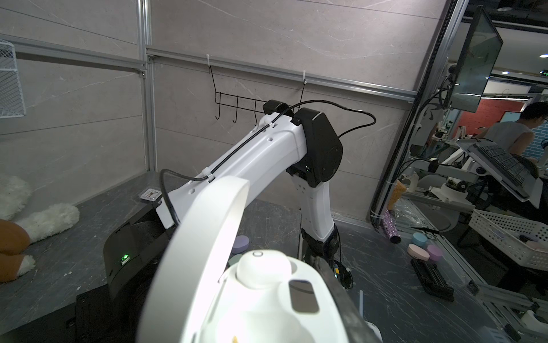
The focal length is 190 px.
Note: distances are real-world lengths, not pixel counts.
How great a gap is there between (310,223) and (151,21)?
896 millimetres

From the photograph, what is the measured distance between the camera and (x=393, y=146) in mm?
704

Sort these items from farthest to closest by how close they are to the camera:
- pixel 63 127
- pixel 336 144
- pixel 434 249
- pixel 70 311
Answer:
pixel 434 249, pixel 63 127, pixel 336 144, pixel 70 311

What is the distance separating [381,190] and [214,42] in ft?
2.712

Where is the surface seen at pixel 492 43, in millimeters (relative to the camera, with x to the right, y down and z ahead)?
(626, -316, 544)

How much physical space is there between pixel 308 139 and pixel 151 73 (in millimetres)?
833

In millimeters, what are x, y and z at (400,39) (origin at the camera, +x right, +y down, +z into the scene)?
(402, -364, 606)

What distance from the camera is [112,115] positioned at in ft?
2.288

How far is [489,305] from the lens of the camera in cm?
51.8

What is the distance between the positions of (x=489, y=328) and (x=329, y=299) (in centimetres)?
72.4

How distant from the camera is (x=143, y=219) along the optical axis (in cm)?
19.4

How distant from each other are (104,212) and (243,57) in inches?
26.28

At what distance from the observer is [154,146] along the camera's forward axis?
0.891 m

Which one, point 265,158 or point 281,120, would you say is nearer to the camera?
point 265,158

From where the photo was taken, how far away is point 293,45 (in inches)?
26.28

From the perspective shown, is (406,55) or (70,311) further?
(406,55)

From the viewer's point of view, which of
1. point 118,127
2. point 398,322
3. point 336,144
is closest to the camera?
point 336,144

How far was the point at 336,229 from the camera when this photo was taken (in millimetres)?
471

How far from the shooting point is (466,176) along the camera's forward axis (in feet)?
2.102

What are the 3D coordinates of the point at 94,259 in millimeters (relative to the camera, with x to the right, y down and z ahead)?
(-428, 217, 456)

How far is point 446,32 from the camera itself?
55.4cm

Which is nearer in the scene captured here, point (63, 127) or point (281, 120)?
point (281, 120)

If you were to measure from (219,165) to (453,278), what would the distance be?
0.784 metres
